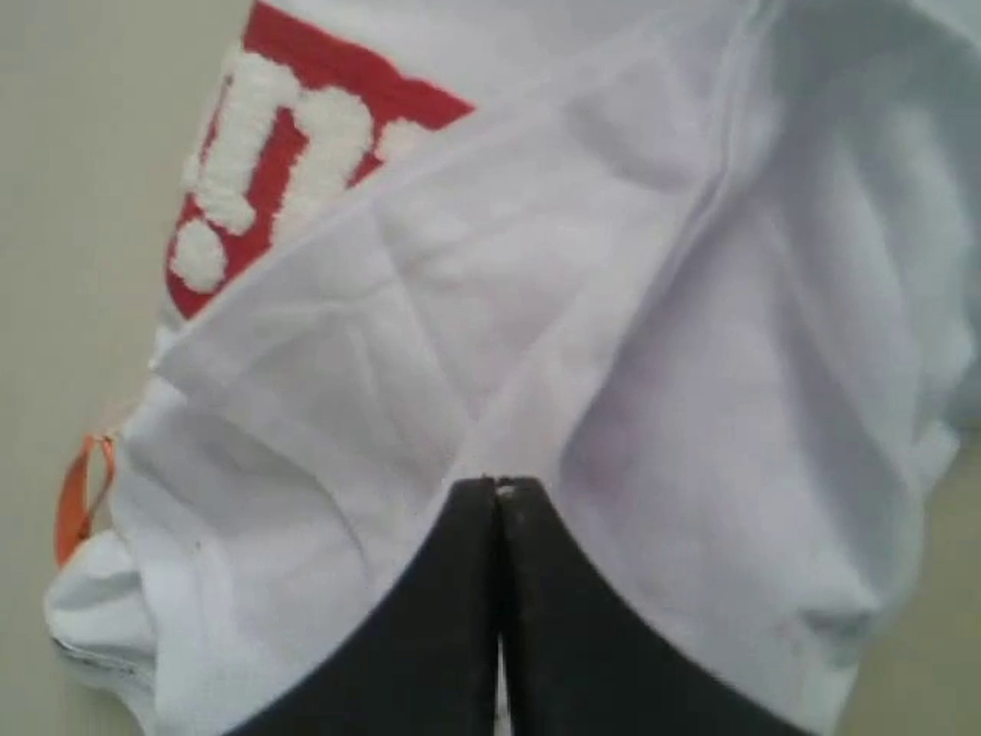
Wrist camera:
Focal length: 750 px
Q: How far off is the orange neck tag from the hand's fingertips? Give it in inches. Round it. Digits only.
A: 10
